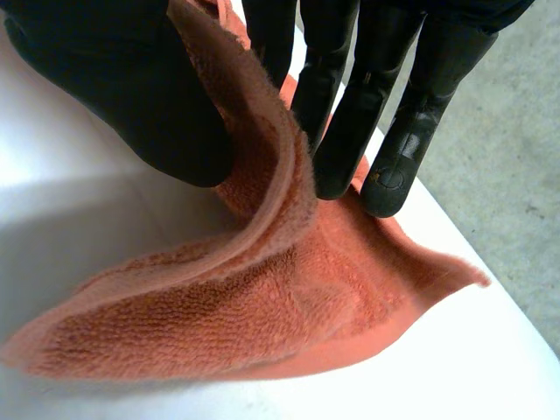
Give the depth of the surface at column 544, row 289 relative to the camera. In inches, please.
21.7 inches
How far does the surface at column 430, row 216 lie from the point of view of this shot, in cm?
55.1 centimetres
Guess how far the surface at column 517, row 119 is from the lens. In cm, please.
52.4 centimetres
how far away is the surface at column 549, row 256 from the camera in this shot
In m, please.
0.541 metres
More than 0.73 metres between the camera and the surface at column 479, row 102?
no
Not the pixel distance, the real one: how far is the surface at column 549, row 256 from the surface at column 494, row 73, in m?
0.301 metres
